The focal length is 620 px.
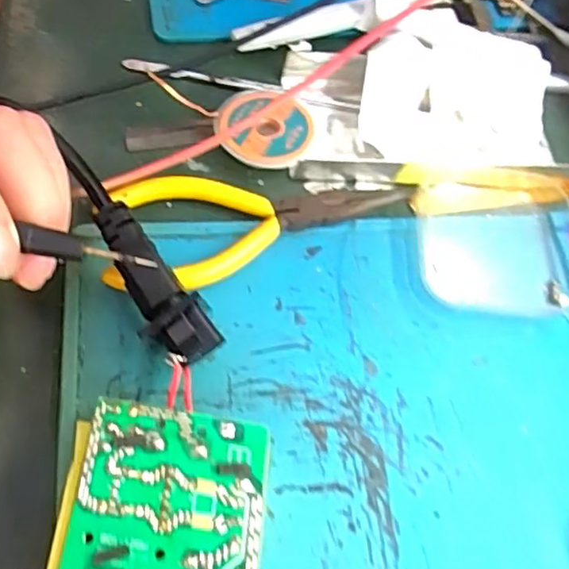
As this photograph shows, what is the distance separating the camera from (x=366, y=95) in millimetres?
292

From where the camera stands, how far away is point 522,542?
0.763 feet

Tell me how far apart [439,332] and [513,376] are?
0.101 feet

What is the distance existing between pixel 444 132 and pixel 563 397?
0.124 metres

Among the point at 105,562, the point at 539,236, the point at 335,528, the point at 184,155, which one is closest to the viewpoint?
the point at 105,562

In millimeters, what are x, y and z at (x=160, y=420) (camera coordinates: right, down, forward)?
(-40, 43, 198)

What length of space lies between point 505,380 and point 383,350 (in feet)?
0.154

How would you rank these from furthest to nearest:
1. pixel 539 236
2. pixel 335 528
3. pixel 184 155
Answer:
pixel 539 236 > pixel 184 155 > pixel 335 528

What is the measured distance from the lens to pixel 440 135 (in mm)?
299

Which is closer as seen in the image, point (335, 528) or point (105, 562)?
point (105, 562)

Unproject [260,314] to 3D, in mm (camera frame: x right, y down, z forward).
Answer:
(-10, 11, 245)

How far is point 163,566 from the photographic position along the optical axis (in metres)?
0.183

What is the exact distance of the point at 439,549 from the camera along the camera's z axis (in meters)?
0.225

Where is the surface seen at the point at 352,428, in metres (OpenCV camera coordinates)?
(0.023, 0.051, 0.235)

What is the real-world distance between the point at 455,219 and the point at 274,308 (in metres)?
0.092

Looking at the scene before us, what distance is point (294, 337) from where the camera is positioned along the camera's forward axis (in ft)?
0.801

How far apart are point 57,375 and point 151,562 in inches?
2.91

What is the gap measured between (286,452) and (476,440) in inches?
2.74

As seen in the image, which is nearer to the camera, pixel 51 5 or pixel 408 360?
pixel 408 360

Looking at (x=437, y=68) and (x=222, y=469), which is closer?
(x=222, y=469)

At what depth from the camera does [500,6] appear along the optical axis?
340 millimetres

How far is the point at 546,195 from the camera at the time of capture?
29.6cm

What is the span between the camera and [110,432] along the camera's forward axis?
0.634ft
